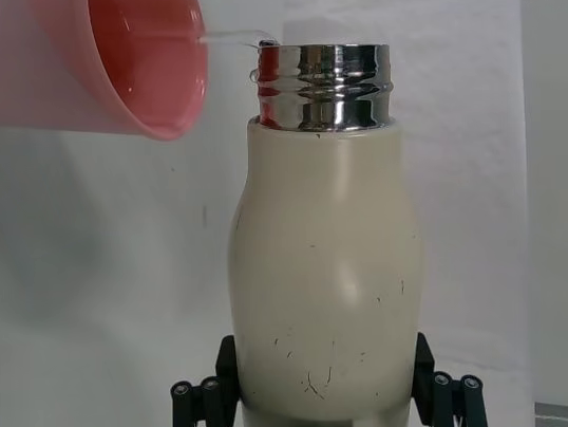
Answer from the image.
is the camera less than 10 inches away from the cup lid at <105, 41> yes
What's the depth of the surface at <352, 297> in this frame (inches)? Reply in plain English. It's 4.8 inches away.
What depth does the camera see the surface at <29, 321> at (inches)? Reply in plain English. That's 7.5 inches.
